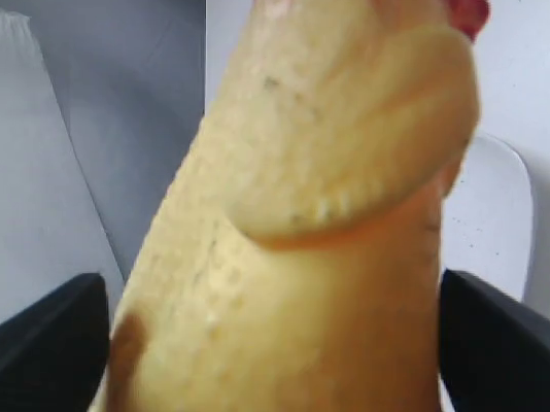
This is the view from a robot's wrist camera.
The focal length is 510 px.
- Do you know how far the fingertips are from the chicken at (276, 324)? [inches] Tell me briefly.
- 1.4 inches away.
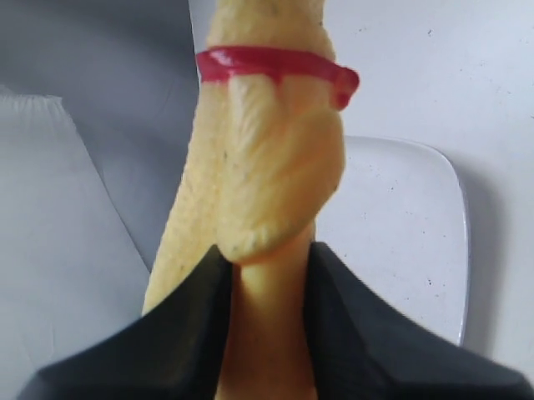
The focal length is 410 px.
- Do you know how far the fingertips are from the chicken at (265, 162)? [inches] Tell me briefly.
- 1.6 inches away.
